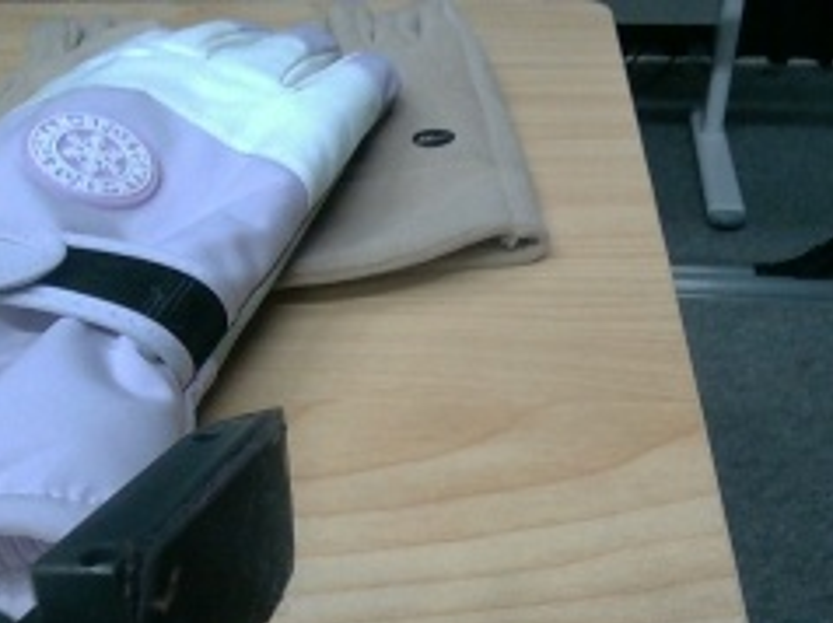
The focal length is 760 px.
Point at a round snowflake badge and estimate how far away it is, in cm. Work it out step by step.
Location: (89, 155)
Opposite edges: (36, 128), (152, 186)
Apparent size = √((152 − 36)² + (186 − 128)²) = 130 px
Real size ≈ 3.3 cm
Depth = focal length × real size ÷ apparent size = 760 × 3.3 ÷ 130 = 19.3 cm
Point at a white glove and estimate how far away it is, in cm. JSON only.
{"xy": [1, 348], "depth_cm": 14.6}
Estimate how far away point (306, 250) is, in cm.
21.8
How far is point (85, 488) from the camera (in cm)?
12.6
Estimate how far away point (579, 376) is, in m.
0.189
